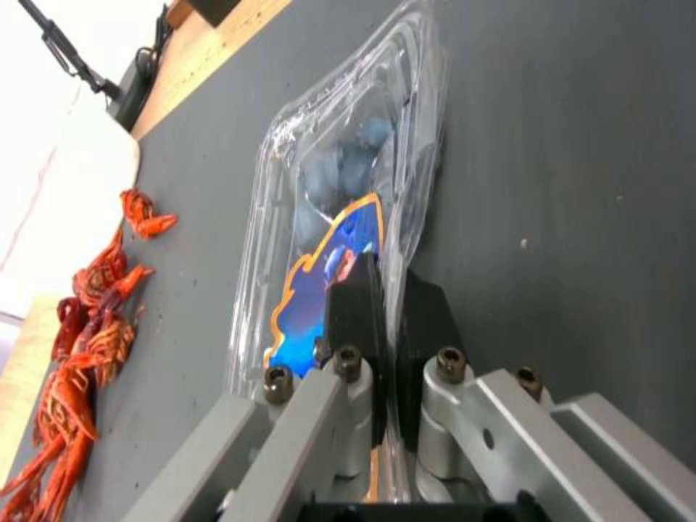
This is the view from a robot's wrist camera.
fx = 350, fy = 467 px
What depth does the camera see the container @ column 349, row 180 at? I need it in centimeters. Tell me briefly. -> The container @ column 349, row 180 sits 16.2 cm from the camera.
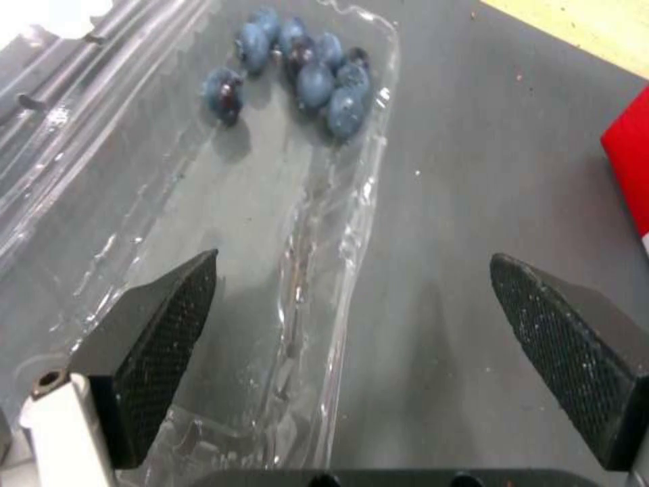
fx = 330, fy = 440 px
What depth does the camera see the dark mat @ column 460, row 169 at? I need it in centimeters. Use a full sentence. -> The dark mat @ column 460, row 169 sits 19.2 cm from the camera.
